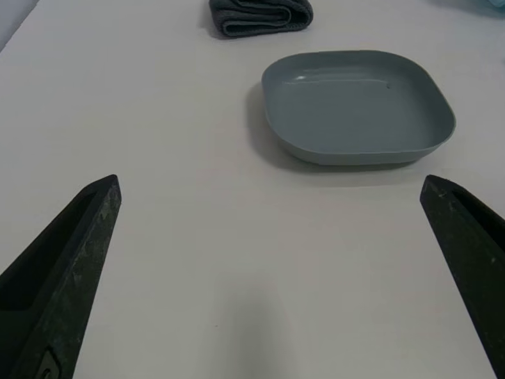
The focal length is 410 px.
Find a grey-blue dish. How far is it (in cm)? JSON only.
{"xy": [357, 108], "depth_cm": 32.8}
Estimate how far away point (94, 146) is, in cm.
31.6
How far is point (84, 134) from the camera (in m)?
0.328
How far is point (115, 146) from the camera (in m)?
0.316
